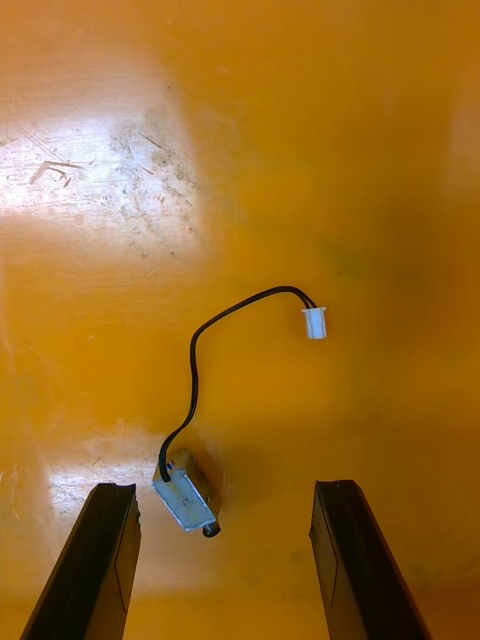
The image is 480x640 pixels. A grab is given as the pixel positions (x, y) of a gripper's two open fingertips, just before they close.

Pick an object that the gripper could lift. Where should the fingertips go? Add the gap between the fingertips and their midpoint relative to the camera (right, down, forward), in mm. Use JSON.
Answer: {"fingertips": [[142, 506], [237, 462]], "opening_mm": 34, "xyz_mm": [-13, 54, 121]}

